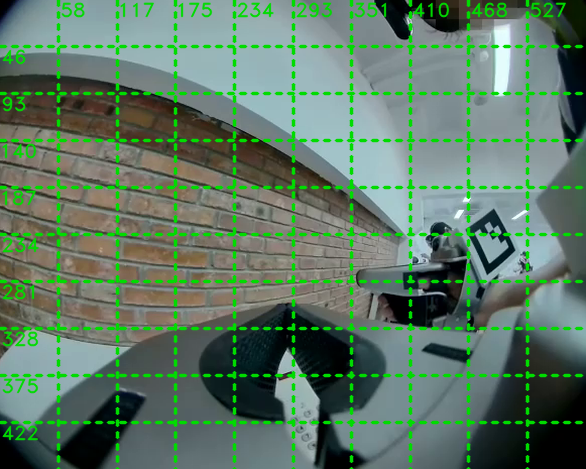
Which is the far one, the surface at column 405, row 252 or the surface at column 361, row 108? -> Probably the surface at column 405, row 252.
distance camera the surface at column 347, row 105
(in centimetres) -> Its depth is about 66.2 cm.
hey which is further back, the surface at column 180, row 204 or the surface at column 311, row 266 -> The more distant is the surface at column 311, row 266.
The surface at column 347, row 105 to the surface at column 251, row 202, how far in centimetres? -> approx 76.8 cm
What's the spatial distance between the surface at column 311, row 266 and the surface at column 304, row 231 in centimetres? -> About 17.3 cm, straight-line.
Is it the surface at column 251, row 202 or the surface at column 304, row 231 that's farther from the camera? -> The surface at column 304, row 231.
